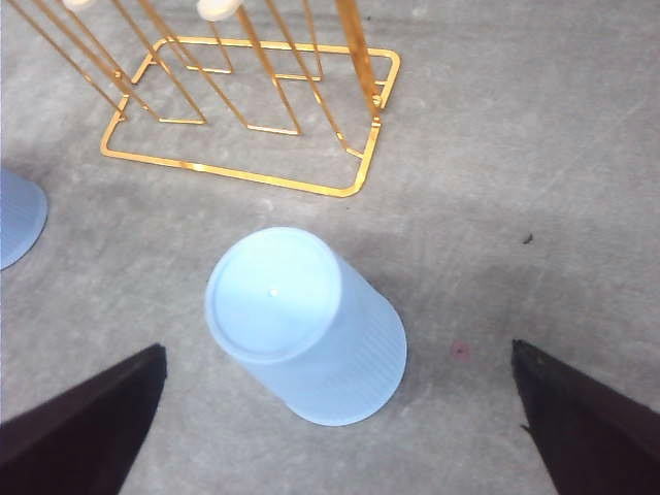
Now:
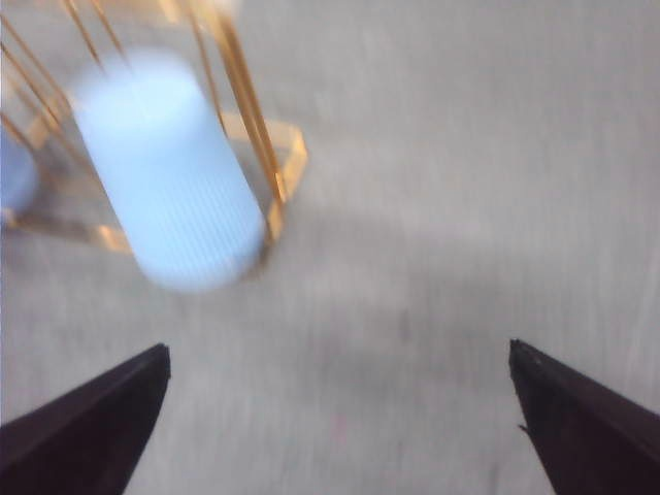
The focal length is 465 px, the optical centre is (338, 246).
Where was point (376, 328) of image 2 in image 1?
[490, 237]
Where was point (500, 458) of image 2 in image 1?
[645, 367]
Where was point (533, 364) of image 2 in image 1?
on the gripper
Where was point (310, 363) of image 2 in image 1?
[420, 275]
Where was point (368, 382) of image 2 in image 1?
[484, 291]
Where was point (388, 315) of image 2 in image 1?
[503, 222]
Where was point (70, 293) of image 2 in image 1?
[181, 218]
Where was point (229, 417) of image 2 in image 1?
hidden
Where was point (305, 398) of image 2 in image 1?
[416, 309]
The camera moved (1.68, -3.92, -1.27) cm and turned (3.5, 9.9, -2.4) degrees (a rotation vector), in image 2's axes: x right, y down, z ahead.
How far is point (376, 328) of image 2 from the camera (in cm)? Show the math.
Match in image 1: (490, 237)
Lens distortion: small
Without the rotation = (490, 237) rotated by (-3.5, -9.9, 2.4) degrees = (405, 270)
Shift in y = 270 - 328 = -58 px
Pixels from centre = 270 - 246 = 24 px
Depth = (focal length * move down - pixels from centre * move ahead) / shift = (465 * (-3.92) - 24 * (-1.27)) / (-58) = (-1822.8 - (-30.48)) / (-58) = -1792.32 / (-58) = 30.9 cm
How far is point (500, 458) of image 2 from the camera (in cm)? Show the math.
Match in image 1: (645, 367)
Lens distortion: small
Without the rotation = (645, 367) rotated by (-3.5, -9.9, 2.4) degrees = (539, 396)
Shift in y = 396 - 458 = -62 px
Pixels from centre = 396 - 246 = 150 px
Depth = (focal length * move down - pixels from centre * move ahead) / shift = (465 * (-3.92) - 150 * (-1.27)) / (-62) = (-1822.8 - (-190.5)) / (-62) = -1632.3 / (-62) = 26.3 cm
